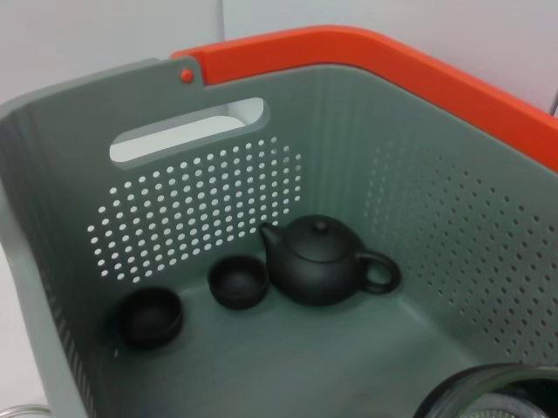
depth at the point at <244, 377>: 37.1cm.
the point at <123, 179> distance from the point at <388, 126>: 18.4cm.
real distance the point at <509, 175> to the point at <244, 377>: 21.9cm.
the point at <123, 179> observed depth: 34.8cm.
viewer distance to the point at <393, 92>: 35.6cm.
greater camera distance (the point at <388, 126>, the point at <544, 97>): The point at <388, 126>.
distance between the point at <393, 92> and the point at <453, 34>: 5.2cm.
